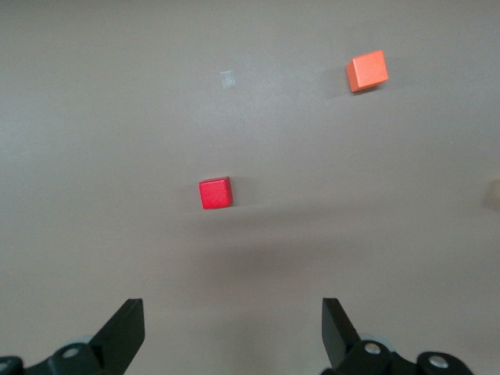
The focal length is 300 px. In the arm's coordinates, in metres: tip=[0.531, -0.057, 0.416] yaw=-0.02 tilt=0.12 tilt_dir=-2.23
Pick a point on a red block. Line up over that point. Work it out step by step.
Red block: pixel (216, 193)
Where the gripper would land: (262, 183)
Offset right in the image ≈ -0.081 m
Offset up in the image ≈ -0.010 m
Image right, in the arm's axes = (cos(yaw), sin(yaw)) = (cos(-0.02), sin(-0.02)) = (1.000, -0.020)
Image up, in the arm's axes = (-sin(yaw), cos(yaw)) = (0.020, 1.000)
Move = offset right × image right + offset up × image up = -0.081 × (1.000, -0.020) + (-0.010) × (0.020, 1.000) = (-0.081, -0.008) m
Target = tip + move = (0.531, -0.057) + (-0.081, -0.008) = (0.450, -0.065) m
Distance to move = √((-0.081)² + (-0.008)²) = 0.081 m
Lined up before the move (within 0.02 m)? 0.081 ≥ 0.02, so no
